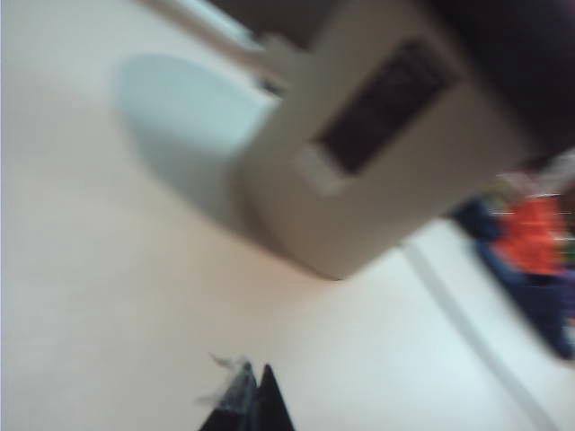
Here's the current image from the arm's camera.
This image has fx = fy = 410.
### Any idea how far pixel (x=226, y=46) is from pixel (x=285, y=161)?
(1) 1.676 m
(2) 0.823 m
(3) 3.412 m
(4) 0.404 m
(4)

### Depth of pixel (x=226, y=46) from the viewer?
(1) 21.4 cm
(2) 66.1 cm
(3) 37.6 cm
(2)

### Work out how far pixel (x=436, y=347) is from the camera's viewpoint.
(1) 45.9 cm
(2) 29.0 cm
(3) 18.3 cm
(1)

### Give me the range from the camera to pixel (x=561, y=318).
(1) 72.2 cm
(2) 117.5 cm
(1)

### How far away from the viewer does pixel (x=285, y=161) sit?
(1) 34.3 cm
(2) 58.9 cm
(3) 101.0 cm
(1)

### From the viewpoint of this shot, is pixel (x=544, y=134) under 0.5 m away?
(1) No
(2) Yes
(2)

